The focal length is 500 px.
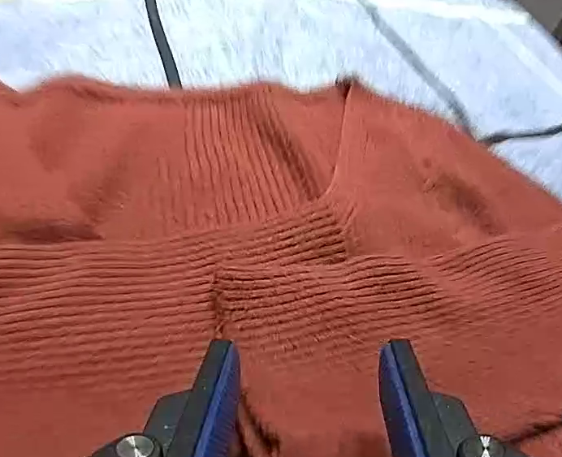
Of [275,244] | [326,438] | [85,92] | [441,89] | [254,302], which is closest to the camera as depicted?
[326,438]

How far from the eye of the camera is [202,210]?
0.187m

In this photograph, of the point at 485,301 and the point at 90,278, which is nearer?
the point at 90,278

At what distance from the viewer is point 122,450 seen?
0.253 ft

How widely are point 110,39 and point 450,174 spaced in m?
0.185

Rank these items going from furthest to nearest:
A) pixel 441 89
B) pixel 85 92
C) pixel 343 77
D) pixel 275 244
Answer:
pixel 441 89, pixel 343 77, pixel 85 92, pixel 275 244

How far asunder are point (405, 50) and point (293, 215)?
0.184m

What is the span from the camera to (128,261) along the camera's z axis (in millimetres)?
162

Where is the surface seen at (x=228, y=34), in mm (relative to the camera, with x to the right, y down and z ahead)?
(-30, -107, 261)

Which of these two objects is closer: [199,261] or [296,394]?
[296,394]

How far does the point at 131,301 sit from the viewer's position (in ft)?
0.506

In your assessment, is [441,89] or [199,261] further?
[441,89]

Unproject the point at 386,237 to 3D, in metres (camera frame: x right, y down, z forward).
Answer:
(0.043, 0.004, 0.198)

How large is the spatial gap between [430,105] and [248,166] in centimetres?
13.2

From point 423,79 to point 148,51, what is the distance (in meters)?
0.169

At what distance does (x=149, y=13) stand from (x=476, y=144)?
197mm

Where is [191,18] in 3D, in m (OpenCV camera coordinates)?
(-0.052, -0.118, 0.262)

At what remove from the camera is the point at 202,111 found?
0.718ft

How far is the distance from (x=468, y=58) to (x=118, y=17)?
246 millimetres

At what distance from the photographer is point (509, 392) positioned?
0.555ft

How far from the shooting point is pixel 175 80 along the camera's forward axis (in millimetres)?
230

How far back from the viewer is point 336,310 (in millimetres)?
166

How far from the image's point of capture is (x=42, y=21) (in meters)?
0.228
